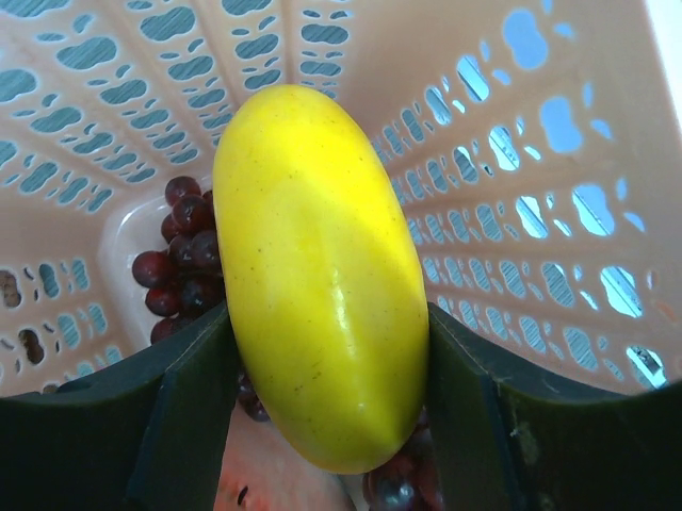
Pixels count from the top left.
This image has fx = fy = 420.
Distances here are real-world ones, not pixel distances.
Find the distance between pixel [281, 289] and pixel [669, 200].
Answer:
8.7 cm
Find a smooth yellow fruit. Give the pixel, then the depth in centimetres.
Answer:
[321, 267], 10.1 cm
